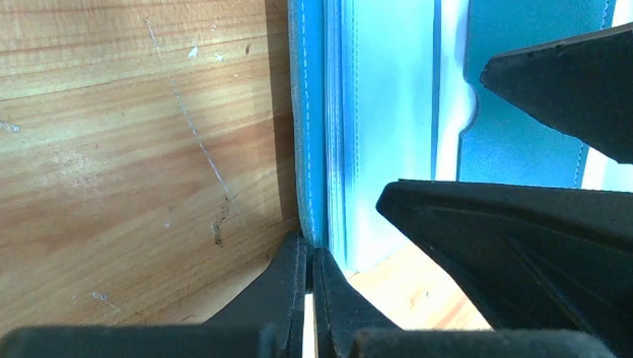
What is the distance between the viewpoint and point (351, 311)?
0.281 ft

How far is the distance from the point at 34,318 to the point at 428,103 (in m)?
0.143

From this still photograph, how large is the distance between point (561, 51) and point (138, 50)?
130 mm

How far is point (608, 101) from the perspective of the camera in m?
0.145

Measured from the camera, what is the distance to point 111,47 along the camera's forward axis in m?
0.098

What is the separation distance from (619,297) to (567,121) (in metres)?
0.089

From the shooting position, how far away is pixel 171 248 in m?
0.117

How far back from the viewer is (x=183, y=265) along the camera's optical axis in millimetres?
120

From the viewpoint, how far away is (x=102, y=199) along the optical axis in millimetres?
102

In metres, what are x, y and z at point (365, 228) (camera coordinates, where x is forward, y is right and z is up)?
(0.154, 0.017, -0.018)

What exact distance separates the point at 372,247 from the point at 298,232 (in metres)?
0.028

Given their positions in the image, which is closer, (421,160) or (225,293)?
(225,293)

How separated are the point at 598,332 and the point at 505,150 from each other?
0.111 m

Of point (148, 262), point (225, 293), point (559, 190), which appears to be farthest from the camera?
point (225, 293)

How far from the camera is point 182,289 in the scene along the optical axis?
121mm

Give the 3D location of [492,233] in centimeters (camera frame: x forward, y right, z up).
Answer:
(9.9, 4.0, -1.2)

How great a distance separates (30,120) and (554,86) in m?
0.156

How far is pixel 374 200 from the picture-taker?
0.155 m

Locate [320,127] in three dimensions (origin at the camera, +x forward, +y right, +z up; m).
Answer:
(0.134, 0.001, 0.016)

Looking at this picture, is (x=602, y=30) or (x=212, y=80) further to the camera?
(x=602, y=30)

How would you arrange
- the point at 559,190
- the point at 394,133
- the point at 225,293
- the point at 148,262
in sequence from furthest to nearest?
the point at 394,133, the point at 225,293, the point at 148,262, the point at 559,190

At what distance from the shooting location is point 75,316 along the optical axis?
10.1 centimetres

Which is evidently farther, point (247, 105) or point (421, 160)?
point (421, 160)
